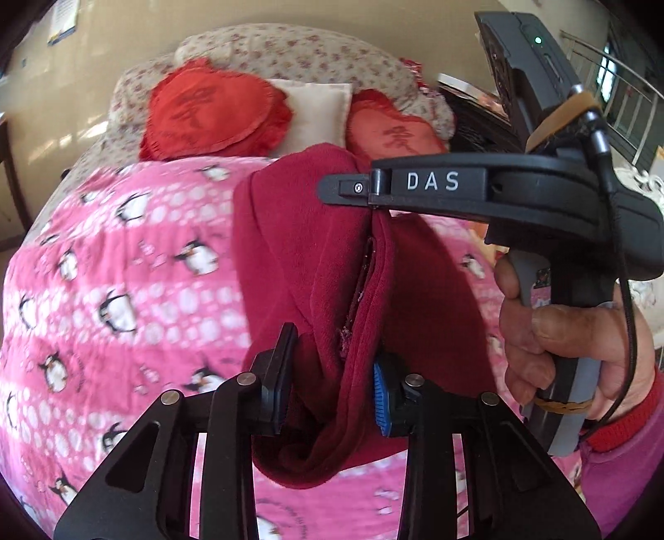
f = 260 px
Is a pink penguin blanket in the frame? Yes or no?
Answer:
yes
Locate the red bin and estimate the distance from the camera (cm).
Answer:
not in view
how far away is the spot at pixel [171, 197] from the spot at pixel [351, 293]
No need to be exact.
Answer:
27 centimeters
